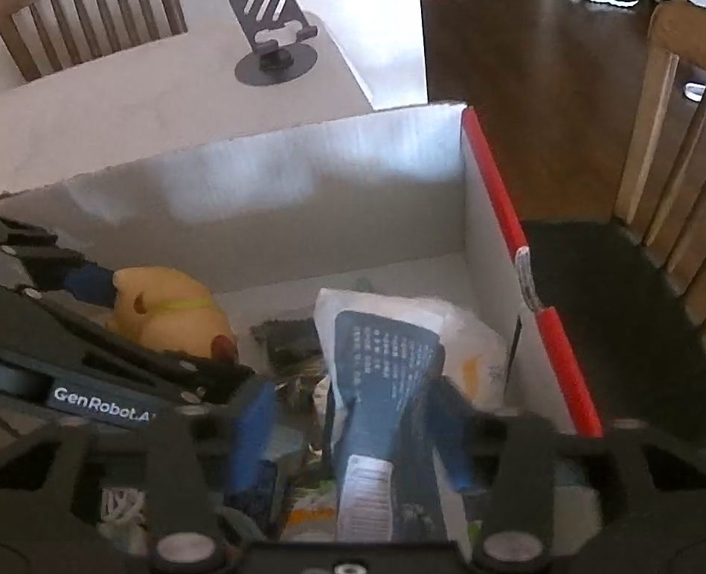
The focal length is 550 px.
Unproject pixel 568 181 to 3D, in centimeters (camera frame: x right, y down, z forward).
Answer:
(59.0, -28.4, 142.0)

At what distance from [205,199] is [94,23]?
1.14 m

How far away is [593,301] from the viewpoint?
0.67 meters

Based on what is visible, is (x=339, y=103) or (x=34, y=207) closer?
(x=34, y=207)

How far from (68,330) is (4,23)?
1.25 metres

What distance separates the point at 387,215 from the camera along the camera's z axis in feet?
1.01

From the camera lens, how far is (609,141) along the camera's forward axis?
1.50 m

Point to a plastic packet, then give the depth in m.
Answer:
(387,368), 0.182 m

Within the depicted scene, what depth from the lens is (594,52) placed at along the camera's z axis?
179.4 cm

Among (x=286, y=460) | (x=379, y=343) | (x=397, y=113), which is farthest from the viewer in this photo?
(x=397, y=113)

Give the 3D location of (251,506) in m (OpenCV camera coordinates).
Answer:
(-0.041, 0.090, 0.212)

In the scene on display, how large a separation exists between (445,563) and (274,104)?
0.47 meters

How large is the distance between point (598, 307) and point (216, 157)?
559 mm

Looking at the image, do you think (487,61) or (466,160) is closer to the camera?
(466,160)

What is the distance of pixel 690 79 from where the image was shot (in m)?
1.62

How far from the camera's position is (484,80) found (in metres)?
1.74

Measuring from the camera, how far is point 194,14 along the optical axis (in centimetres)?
118.0

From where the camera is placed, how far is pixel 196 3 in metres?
1.16
